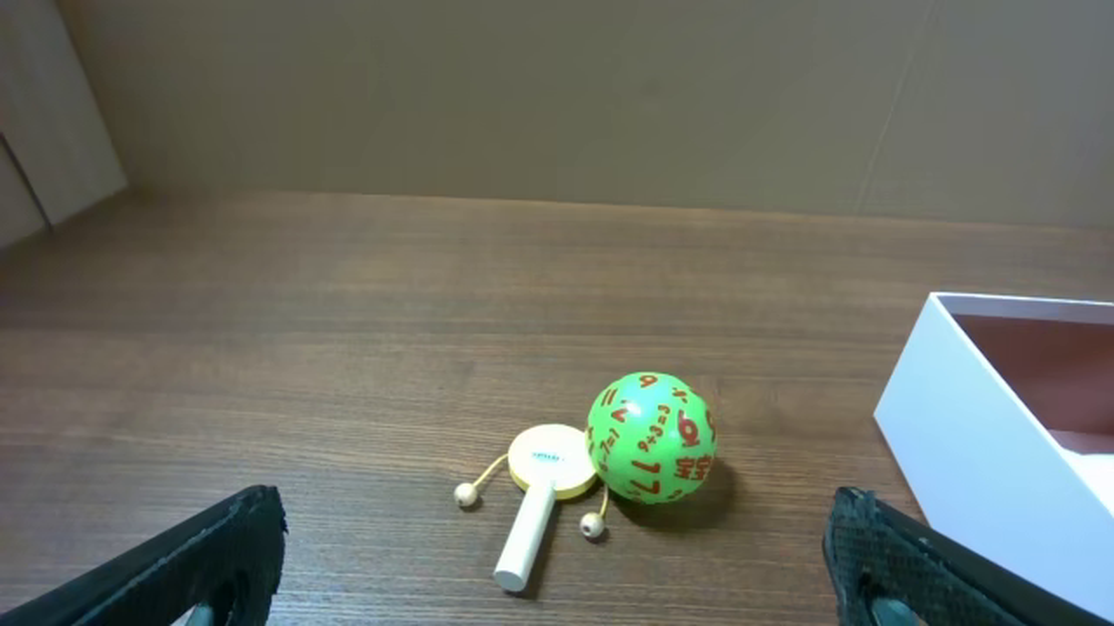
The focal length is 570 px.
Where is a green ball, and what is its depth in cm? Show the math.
Pixel: (651, 426)
Opposite edges: (650, 372), (650, 503)
Size in pixels = 503 - 372 = 131 px
Actual size ~ 6.2 cm
Distance from the camera = focal length * actual size / size in pixels = 570 * 6.2 / 131 = 27.0 cm
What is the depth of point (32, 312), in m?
0.441
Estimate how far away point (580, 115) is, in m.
0.573
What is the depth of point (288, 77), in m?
0.574
